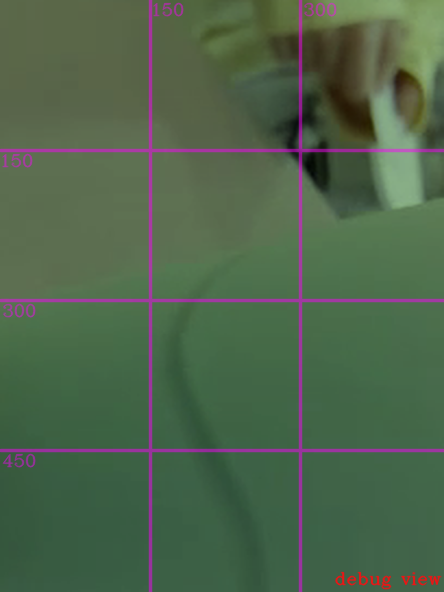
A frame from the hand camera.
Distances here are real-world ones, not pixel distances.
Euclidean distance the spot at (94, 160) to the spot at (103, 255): 3.9 centimeters
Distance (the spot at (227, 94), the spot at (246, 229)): 8.5 centimeters
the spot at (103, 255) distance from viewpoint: 31.5 centimeters
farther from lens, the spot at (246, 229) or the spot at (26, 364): the spot at (246, 229)
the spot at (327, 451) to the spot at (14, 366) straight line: 5.0 centimeters
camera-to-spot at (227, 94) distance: 48.5 centimeters
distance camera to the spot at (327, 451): 8.5 centimeters
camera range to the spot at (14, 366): 11.2 centimeters
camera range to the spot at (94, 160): 31.6 centimeters
